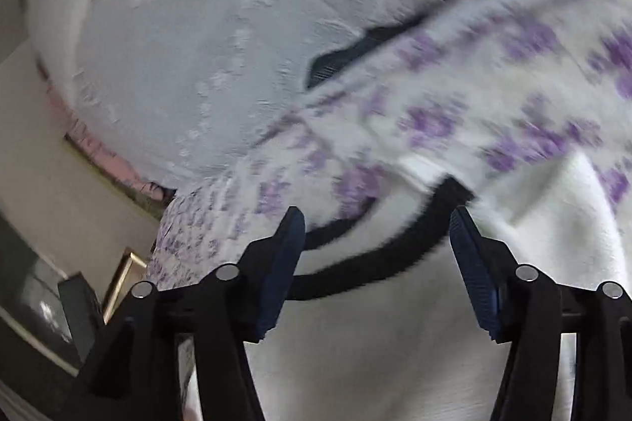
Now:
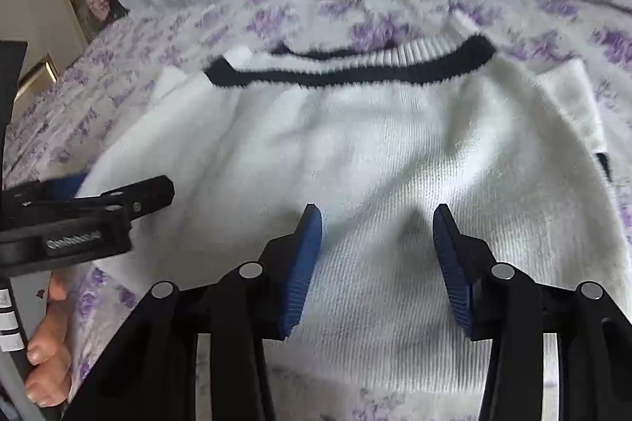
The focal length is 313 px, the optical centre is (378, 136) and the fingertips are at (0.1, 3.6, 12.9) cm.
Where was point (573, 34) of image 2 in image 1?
[565, 79]
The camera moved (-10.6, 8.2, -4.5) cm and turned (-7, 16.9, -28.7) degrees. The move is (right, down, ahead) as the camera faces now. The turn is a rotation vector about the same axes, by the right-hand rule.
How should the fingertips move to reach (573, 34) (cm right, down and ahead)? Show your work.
Same point in image 1: (565, 79)
Lens distortion: too large to triangulate
Estimated depth ≈ 22.8 cm
Right of the camera ≈ 17.4 cm
Down from the camera ≈ -9.0 cm
From the fingertips = (right, down, depth) - fingertips = (17.4, -9.0, 22.8) - (0.1, 3.6, 12.9) = (17.3, -12.6, 9.9) cm
Is that point where the fingertips would close? no
